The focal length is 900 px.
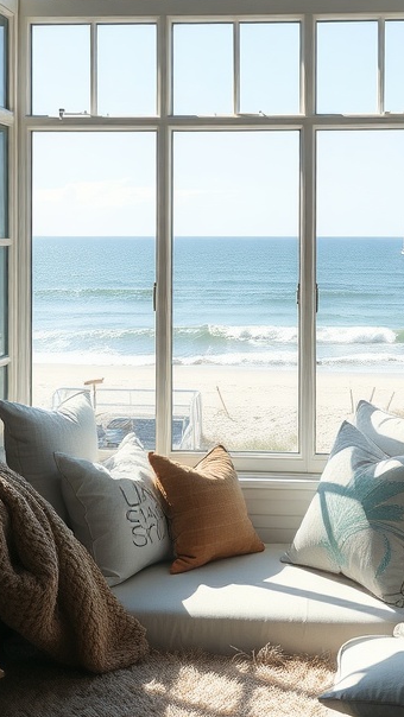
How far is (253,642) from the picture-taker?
3022 mm

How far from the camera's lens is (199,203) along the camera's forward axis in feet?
12.1

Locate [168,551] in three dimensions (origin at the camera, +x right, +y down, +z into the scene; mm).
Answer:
(-124, 710, 3409)

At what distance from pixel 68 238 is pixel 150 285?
0.40m

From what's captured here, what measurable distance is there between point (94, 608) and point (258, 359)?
4.98 feet

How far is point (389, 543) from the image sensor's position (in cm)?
307

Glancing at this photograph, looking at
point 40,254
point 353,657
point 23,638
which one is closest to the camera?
point 353,657

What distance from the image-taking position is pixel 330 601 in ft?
10.1

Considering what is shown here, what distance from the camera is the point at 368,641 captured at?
2653 mm

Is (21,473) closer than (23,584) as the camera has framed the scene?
No

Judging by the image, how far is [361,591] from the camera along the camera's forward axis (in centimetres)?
313

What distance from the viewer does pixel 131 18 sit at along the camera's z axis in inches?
141

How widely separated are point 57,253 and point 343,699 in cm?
219

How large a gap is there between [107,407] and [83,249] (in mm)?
670

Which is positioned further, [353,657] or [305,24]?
[305,24]

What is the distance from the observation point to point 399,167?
11.7ft

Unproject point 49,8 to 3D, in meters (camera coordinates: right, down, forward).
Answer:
(-0.63, -1.43, 3.60)

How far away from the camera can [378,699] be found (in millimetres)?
2278

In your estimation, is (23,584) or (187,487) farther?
(187,487)

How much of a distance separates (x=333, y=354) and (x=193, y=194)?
880 millimetres

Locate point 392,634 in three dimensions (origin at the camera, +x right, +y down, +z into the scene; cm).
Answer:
(61, 87, 292)

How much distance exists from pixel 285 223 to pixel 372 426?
0.90 meters

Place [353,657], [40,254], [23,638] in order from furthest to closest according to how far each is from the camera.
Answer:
1. [40,254]
2. [23,638]
3. [353,657]
